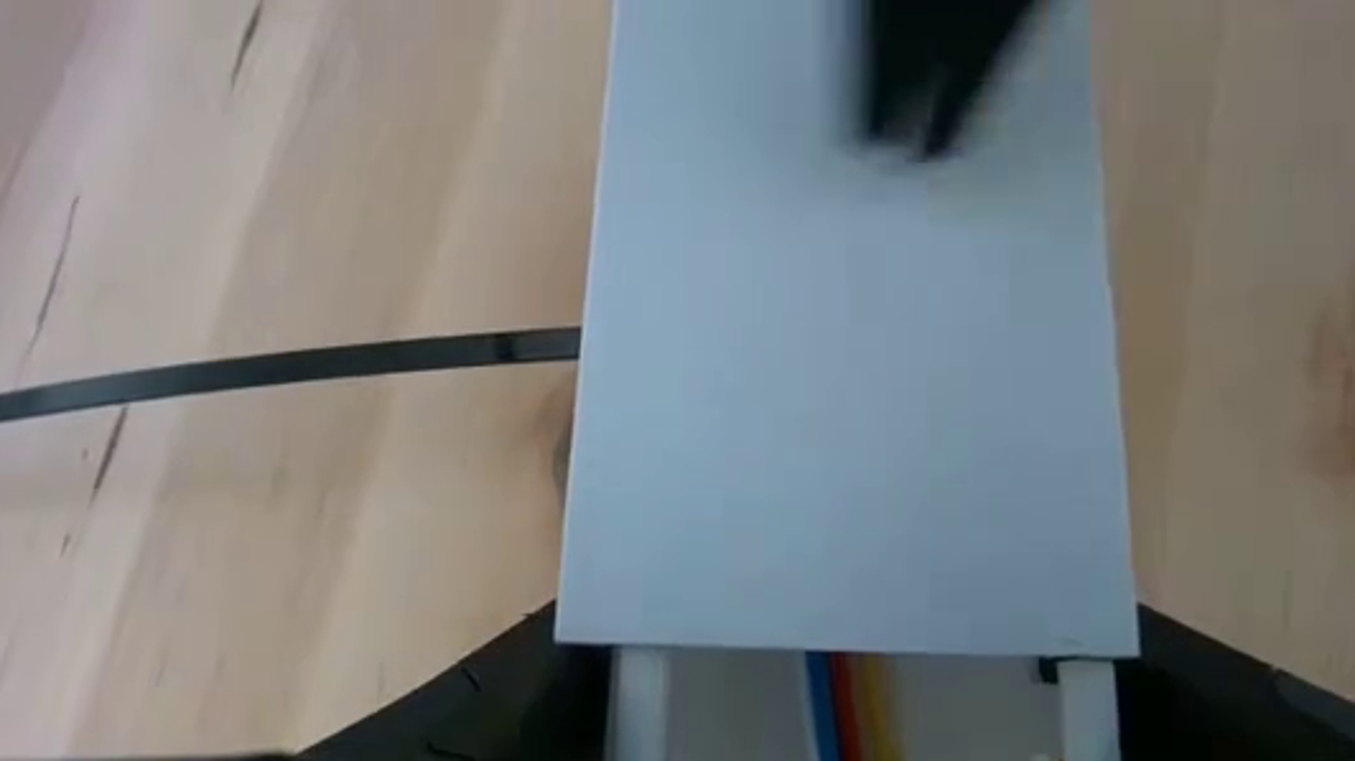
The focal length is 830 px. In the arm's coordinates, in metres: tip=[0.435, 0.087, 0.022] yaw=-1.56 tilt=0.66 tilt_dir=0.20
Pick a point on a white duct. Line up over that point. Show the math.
White duct: at (846, 383)
Spot straight below the gripper: (847, 610)
Error right in the picture ≈ 0.003 m
Error up in the picture ≈ 0.018 m
Picture right, in the arm's axes = (cos(yaw), sin(yaw)) = (cos(-1.56), sin(-1.56)) = (0.011, -1.000)
Picture up, in the arm's axes = (-sin(yaw), cos(yaw)) = (1.000, 0.011)
Move = error right × picture right + error up × picture up = 0.003 × (0.011, -1.000) + 0.018 × (1.000, 0.011) = (0.018, -0.003) m
Target = tip + move = (0.435, 0.087) + (0.018, -0.003) = (0.453, 0.084) m
Distance to move = √(0.018² + (-0.003)²) = 0.018 m
Already lined up (within 0.02 m)? 0.018 < 0.02, so yes
